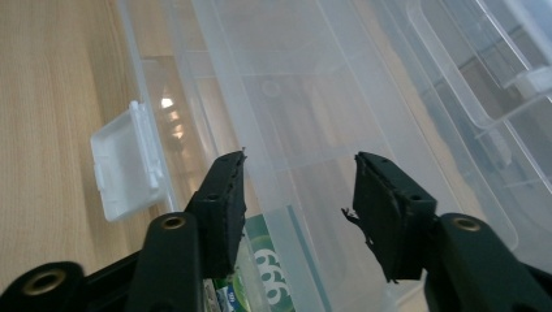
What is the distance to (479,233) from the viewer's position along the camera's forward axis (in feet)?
0.212

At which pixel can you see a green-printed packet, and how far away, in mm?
[261, 264], 195 mm

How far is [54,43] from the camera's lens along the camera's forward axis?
0.908 ft

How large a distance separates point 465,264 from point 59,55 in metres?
0.352

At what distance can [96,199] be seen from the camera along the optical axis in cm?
23.8

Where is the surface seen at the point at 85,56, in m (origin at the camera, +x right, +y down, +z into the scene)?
(-0.193, -0.101, 0.285)

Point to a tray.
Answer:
(456, 78)

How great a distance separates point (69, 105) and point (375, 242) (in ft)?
0.948

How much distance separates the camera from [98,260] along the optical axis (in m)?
0.221

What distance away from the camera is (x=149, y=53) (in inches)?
12.54

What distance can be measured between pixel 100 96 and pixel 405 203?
0.296 meters

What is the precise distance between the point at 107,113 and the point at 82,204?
90 mm

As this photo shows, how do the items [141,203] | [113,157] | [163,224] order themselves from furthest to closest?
1. [113,157]
2. [141,203]
3. [163,224]

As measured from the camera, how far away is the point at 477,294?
4.9 cm

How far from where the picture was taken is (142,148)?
0.174 meters

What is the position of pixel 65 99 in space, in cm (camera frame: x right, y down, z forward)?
(-19.4, -5.2, 26.0)

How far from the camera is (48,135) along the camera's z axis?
24.2 centimetres

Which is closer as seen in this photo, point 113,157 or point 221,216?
point 221,216

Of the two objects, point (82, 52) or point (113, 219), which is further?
point (82, 52)
